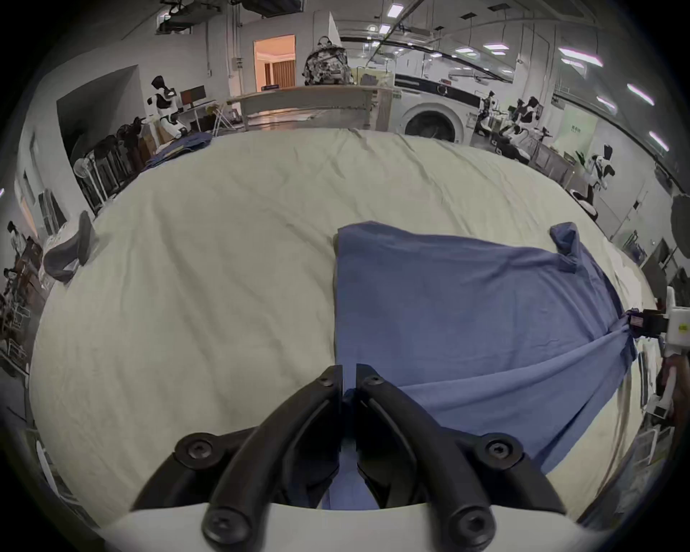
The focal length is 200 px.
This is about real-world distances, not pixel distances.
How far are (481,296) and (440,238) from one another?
0.094 metres

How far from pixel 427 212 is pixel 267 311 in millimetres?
257

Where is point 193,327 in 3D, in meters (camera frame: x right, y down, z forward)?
(-0.146, 0.049, 0.159)

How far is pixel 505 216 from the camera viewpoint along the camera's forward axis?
1.007 ft

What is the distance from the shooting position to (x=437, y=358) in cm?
15.9

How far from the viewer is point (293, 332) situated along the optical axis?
0.167 meters

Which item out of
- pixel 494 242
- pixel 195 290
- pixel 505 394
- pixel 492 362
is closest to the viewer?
pixel 505 394

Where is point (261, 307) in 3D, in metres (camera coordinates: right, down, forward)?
(-0.078, 0.029, 0.178)

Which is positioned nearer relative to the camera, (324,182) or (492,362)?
(492,362)

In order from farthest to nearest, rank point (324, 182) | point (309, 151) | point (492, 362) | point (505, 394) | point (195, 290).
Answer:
point (309, 151), point (324, 182), point (195, 290), point (492, 362), point (505, 394)

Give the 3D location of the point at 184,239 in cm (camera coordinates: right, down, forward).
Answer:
(-22.3, -5.1, 22.5)

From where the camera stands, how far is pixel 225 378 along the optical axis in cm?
13.7

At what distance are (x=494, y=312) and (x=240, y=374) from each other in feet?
0.849

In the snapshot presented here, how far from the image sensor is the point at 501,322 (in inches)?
7.08

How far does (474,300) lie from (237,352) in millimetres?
240

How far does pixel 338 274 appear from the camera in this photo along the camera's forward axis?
0.202 metres

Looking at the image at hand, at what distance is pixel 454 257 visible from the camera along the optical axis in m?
0.229

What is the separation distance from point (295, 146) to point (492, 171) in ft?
1.868

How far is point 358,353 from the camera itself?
15.9 centimetres

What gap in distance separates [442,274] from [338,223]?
0.140m

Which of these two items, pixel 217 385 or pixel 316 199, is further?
pixel 316 199

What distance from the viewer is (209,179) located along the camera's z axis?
332 millimetres

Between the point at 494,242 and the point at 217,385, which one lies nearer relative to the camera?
the point at 217,385
